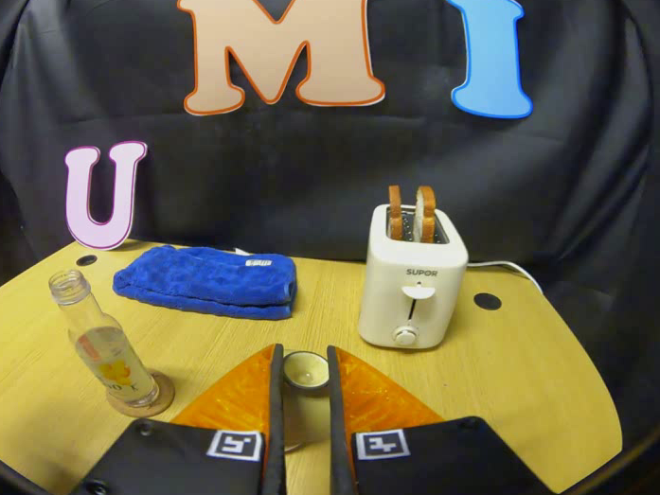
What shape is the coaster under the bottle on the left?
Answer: The coaster is round.
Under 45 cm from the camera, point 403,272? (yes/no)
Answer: Yes.
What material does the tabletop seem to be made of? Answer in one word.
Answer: Wood
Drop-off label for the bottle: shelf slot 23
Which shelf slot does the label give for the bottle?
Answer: The label gives shelf slot 23 for the bottle.
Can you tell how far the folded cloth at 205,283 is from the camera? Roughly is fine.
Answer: Around 47 cm.
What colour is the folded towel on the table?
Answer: Bright blue
